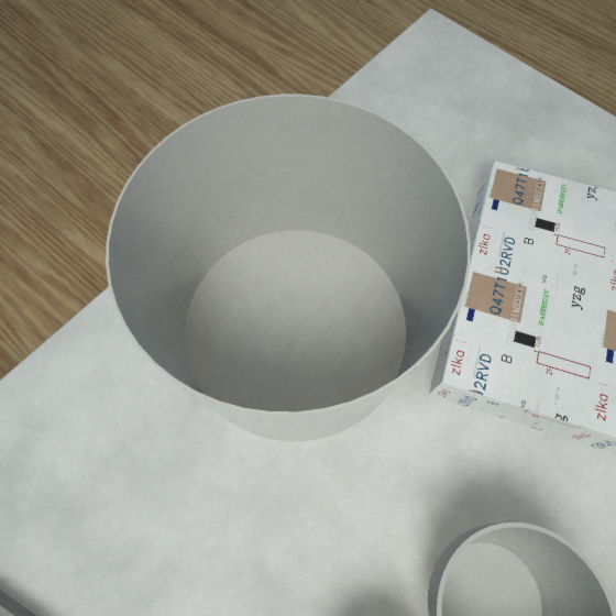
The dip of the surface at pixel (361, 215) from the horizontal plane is 88 deg.
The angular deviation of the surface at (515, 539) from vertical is 16 deg.
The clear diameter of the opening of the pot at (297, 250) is 19.3 centimeters.
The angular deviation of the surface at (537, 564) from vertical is 20 deg.
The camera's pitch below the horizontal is 68 deg.
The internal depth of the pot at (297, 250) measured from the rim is 14.9 centimeters.
